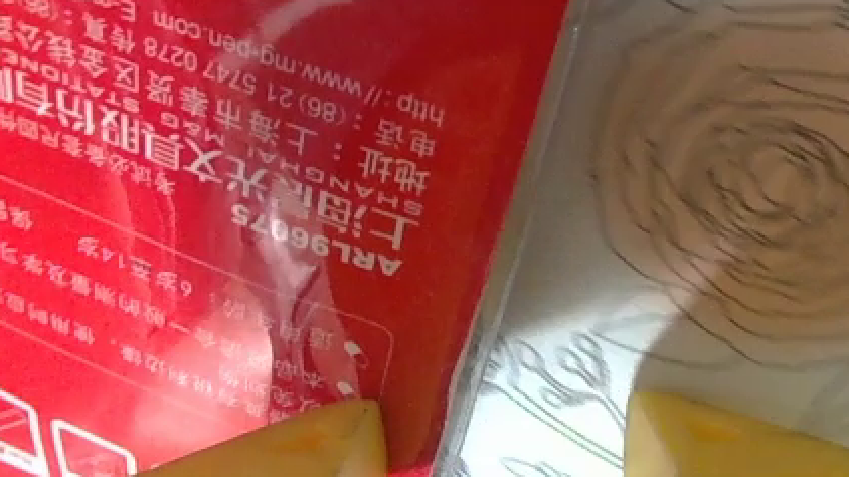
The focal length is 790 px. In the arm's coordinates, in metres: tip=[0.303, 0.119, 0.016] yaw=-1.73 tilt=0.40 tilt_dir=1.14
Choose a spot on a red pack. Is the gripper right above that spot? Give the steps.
Red pack: at (248, 55)
Where the gripper would land: (522, 402)
Error right in the picture: about -0.027 m
Error up in the picture: about 0.045 m
Picture right, in the arm's axes = (cos(yaw), sin(yaw)) = (cos(-1.73), sin(-1.73)) = (-0.159, -0.987)
Picture up, in the arm's axes = (-sin(yaw), cos(yaw)) = (0.987, -0.159)
Move = error right * picture right + error up * picture up = -0.027 * (-0.159, -0.987) + 0.045 * (0.987, -0.159) = (0.049, 0.019) m
Goal = tip + move = (0.303, 0.119) + (0.049, 0.019) = (0.352, 0.138) m
Length of the move = sqrt(0.049^2 + 0.019^2) = 0.053 m
Lined up (within 0.02 m)? 0.053 >= 0.02, so no
